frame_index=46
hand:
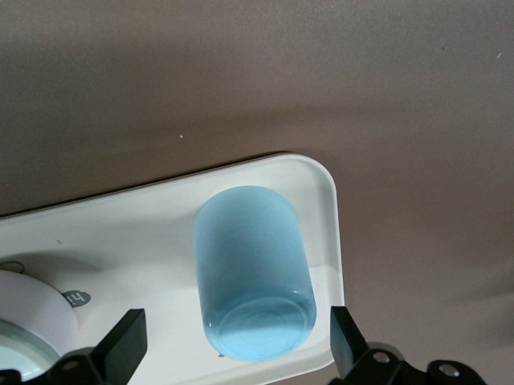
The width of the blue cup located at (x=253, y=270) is 6.0 centimetres.
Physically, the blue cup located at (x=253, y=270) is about 10.2 centimetres in length.
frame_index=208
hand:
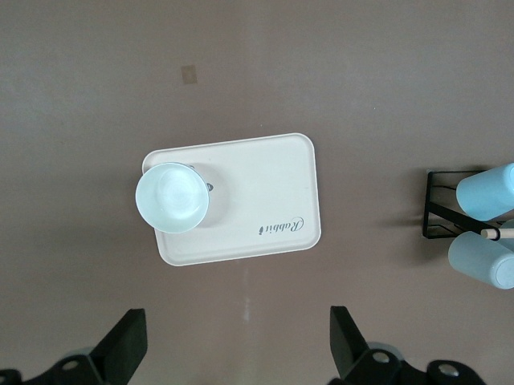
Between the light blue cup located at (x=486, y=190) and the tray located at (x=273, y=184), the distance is 33.0 centimetres.
